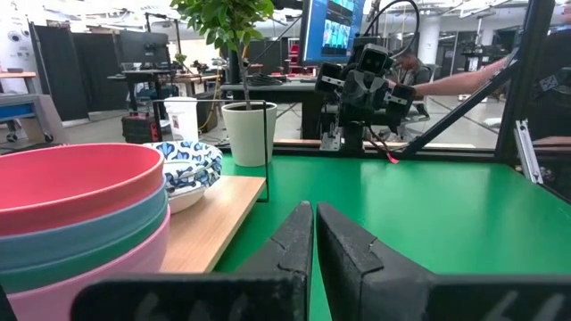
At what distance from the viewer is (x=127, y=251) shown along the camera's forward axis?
0.193 metres

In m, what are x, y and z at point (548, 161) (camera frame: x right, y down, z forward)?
(0.603, -0.004, 0.662)

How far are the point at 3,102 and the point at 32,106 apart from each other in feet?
1.049

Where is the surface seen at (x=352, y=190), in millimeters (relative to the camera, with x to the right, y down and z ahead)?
(124, 52, 556)

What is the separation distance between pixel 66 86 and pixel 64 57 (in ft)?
1.438

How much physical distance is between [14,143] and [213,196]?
4.478 metres

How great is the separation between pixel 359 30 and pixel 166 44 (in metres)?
3.601

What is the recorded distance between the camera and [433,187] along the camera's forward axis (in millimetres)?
557

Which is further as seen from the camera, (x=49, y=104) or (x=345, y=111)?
(x=49, y=104)

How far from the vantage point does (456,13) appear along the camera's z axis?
4.126m

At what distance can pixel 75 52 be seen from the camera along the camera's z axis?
4.495 m

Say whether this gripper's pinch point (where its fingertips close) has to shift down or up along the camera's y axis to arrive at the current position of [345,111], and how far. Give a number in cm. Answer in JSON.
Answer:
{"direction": "up", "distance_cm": 14.4}

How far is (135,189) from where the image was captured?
0.626 feet

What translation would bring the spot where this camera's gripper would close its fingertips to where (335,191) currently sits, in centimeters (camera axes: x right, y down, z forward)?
(8.1, 3.4, 44.3)

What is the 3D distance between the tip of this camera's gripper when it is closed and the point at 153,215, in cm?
15.1

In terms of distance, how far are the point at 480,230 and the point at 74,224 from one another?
0.478 meters

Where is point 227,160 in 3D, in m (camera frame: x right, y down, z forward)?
(-0.155, -0.009, 0.735)

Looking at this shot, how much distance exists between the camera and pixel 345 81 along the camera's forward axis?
20.85 inches

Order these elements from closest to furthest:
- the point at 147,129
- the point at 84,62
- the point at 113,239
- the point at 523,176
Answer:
the point at 113,239
the point at 523,176
the point at 147,129
the point at 84,62

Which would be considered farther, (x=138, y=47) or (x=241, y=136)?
(x=138, y=47)

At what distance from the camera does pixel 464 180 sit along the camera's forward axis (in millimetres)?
587

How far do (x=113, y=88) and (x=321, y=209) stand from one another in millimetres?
5729

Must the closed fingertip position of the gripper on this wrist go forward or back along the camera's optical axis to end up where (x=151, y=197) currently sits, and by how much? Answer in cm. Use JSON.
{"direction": "forward", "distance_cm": 9.8}

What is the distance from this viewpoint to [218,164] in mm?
400

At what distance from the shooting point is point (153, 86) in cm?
417.3

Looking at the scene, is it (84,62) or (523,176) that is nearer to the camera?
(523,176)

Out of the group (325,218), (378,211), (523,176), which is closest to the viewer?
(325,218)
